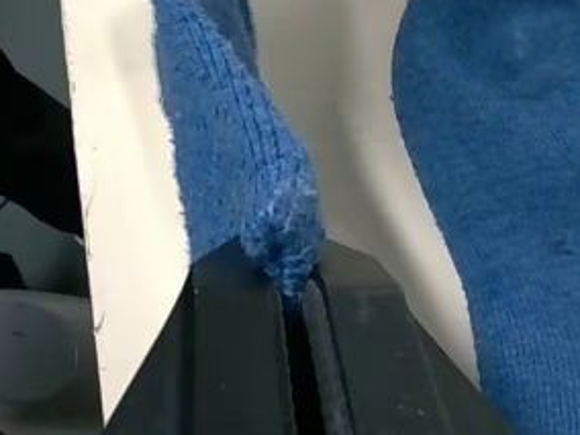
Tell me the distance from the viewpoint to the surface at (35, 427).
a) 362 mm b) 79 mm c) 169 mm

a) 362 mm

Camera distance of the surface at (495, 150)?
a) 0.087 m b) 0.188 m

b) 0.188 m

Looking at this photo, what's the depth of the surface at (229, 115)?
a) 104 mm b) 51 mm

a) 104 mm

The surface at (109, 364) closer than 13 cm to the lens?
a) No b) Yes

a) No

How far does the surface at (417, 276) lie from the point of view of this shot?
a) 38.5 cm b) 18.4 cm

b) 18.4 cm

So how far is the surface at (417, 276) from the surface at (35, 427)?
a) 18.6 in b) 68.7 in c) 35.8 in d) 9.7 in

d) 9.7 in

